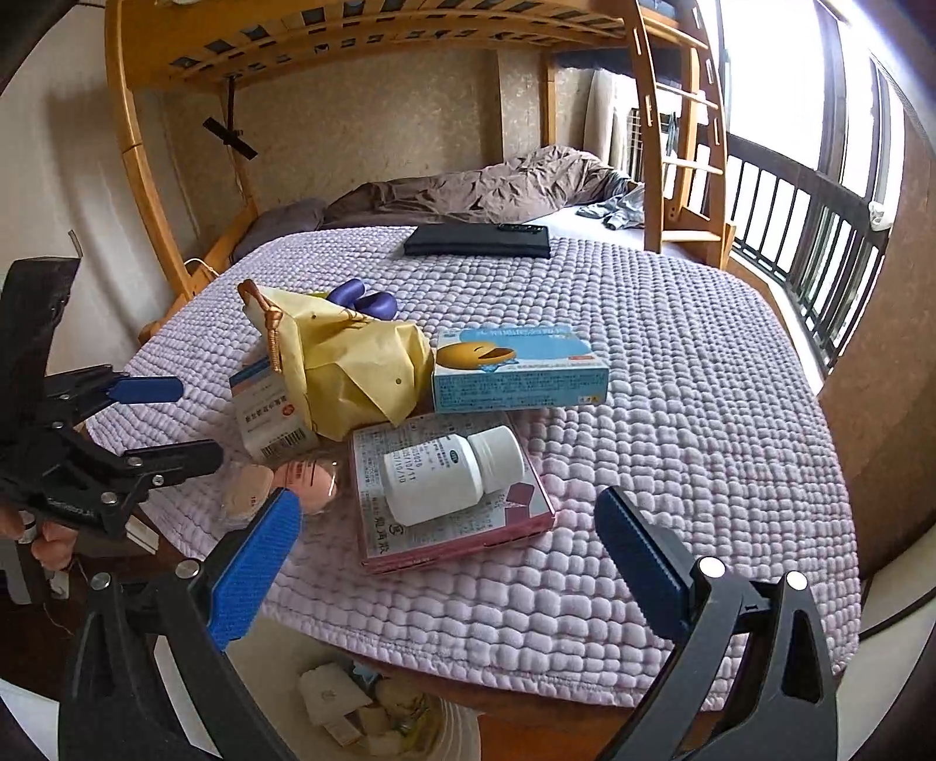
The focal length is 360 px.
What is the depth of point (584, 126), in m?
1.897
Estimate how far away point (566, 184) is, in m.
1.644
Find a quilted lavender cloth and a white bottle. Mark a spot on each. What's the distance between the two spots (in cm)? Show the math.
Quilted lavender cloth: pixel (709, 426), depth ≈ 18.9 cm
White bottle: pixel (440, 476), depth ≈ 13.3 cm
Difference in the image plane ≈ 17.2 cm
Depth difference = 18.9 - 13.3 = 5.6 cm
Distance = sqrt(difference in the image plane^2 + depth difference^2) = sqrt(17.2^2 + 5.6^2) = 18.1 cm
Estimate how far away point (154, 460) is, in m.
0.116
